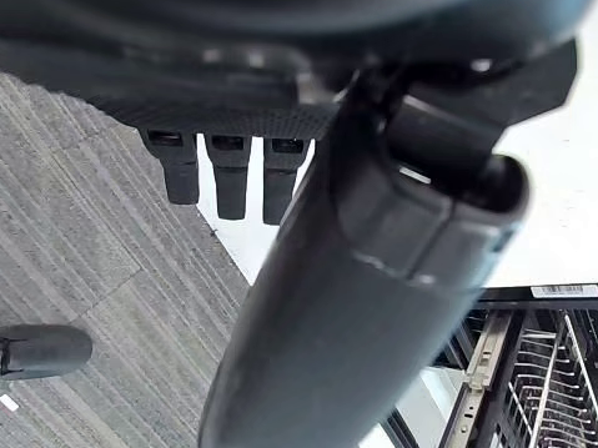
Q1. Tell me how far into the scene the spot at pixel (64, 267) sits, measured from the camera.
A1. 593 millimetres

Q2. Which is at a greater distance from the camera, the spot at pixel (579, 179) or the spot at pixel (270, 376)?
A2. the spot at pixel (579, 179)

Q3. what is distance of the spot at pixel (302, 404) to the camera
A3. 61 millimetres

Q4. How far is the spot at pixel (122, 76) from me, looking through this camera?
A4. 53 millimetres

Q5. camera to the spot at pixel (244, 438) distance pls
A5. 66 millimetres

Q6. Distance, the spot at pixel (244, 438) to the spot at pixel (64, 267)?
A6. 640 millimetres

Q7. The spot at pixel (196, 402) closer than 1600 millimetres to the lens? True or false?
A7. true

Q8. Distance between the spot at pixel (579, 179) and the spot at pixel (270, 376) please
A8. 395 millimetres

